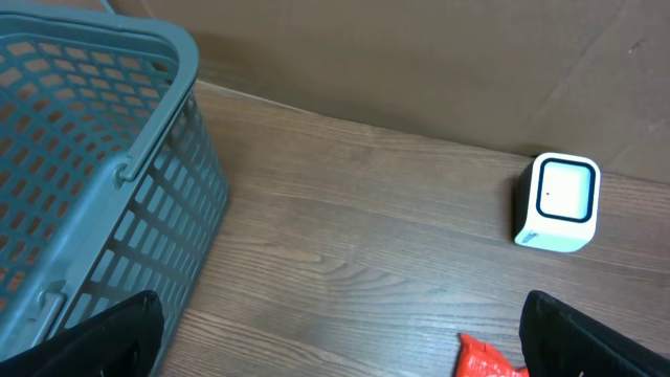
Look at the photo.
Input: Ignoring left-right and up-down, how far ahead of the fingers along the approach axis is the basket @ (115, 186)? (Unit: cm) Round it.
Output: Still 17 cm.
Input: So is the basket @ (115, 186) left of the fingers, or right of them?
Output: Pretty sure it's left.
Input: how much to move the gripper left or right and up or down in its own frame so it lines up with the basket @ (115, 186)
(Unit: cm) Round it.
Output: Move the gripper 17 cm to the left and 4 cm down.
